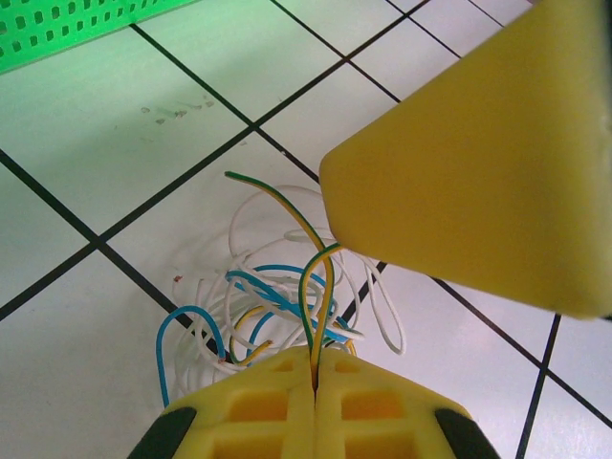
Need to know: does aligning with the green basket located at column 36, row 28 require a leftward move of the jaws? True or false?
True

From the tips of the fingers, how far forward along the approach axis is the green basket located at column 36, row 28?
11.4 centimetres

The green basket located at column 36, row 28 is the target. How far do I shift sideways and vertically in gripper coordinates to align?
Left: 11.7 centimetres, then up: 7.9 centimetres

